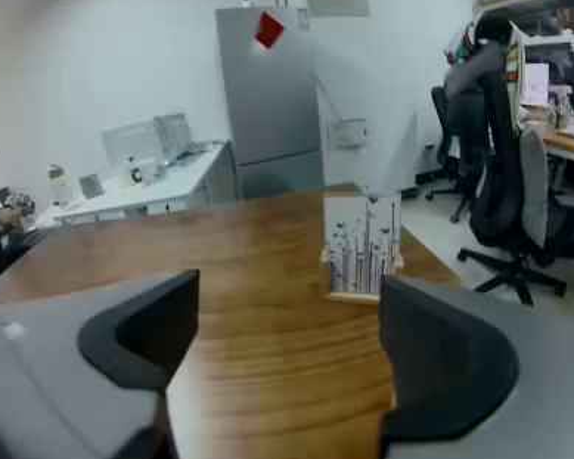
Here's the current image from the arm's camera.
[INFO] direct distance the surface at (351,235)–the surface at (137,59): 2037 mm
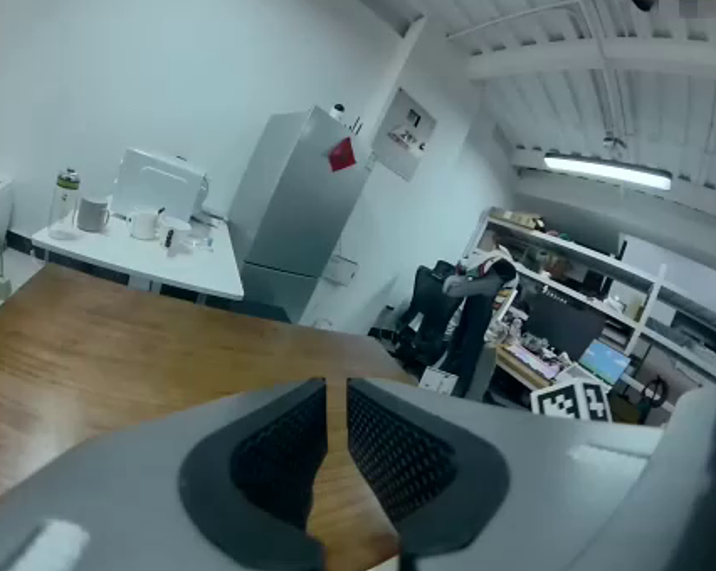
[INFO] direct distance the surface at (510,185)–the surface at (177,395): 4178 mm
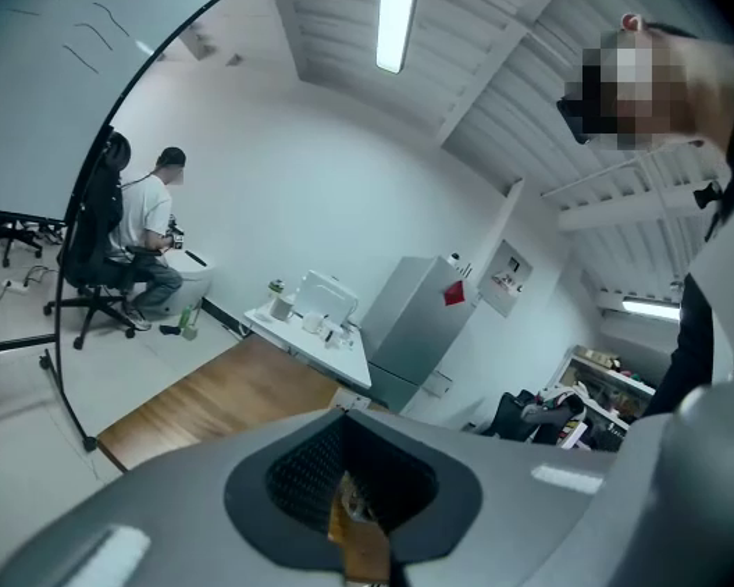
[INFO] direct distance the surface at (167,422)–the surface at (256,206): 2088 mm
